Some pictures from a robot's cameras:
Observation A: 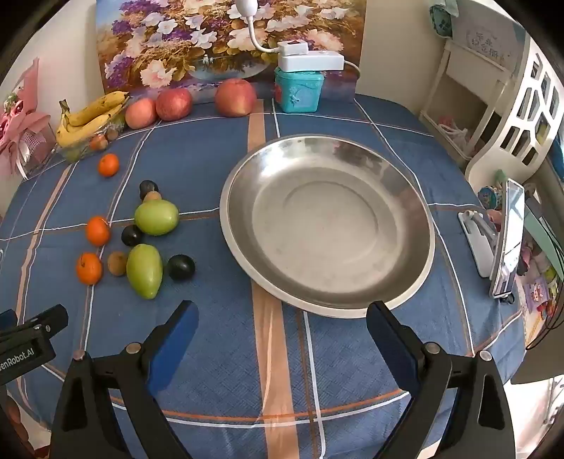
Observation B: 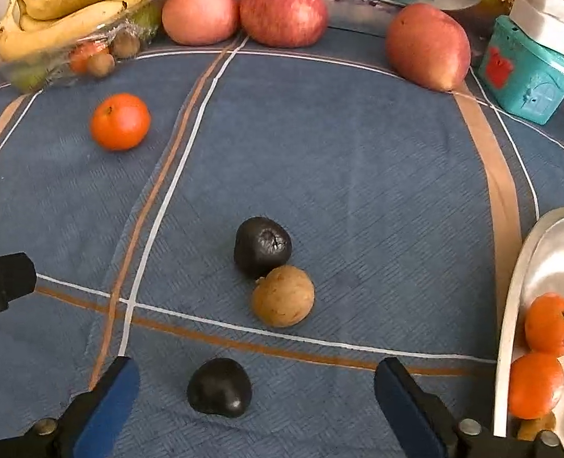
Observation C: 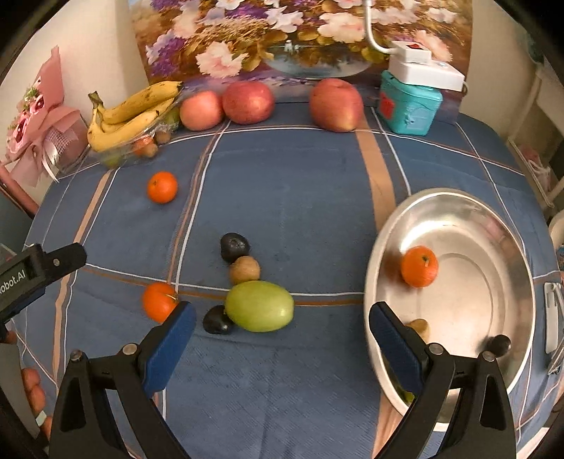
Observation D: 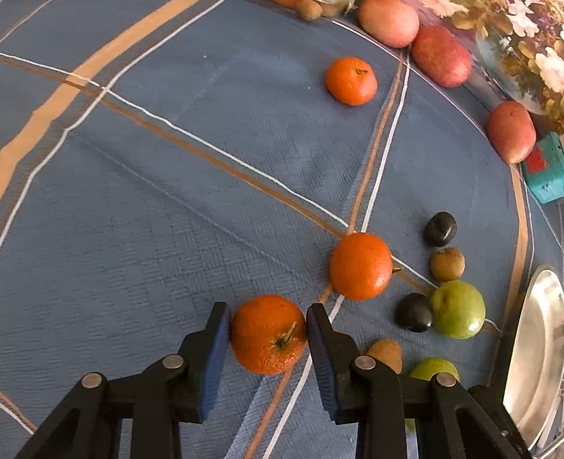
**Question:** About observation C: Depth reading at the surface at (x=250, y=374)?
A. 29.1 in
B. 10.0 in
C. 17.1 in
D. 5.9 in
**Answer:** D.

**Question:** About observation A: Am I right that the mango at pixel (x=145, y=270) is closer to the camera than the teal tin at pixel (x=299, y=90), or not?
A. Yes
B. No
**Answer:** A.

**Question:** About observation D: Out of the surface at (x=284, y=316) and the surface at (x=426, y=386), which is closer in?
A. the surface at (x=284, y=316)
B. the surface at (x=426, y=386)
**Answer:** B.

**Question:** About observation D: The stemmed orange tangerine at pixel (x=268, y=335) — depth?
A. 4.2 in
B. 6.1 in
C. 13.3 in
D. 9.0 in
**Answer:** A.

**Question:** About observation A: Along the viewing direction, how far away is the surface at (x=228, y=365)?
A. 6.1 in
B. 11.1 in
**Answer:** A.

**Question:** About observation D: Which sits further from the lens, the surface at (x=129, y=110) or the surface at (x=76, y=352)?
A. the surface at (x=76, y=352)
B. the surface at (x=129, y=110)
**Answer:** B.

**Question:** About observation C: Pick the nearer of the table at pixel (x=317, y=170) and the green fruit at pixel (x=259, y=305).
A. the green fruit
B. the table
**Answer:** A.

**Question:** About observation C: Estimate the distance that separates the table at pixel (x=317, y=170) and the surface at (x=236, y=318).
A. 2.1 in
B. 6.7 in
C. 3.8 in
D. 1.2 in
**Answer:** B.

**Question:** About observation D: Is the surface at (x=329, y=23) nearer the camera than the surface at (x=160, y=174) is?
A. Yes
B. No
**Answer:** B.

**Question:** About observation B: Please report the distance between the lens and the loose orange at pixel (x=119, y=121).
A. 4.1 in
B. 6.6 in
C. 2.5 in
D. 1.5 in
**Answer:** B.

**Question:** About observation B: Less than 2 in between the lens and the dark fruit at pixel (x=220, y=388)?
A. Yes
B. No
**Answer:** B.

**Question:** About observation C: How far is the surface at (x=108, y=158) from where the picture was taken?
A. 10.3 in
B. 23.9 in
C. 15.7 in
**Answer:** A.

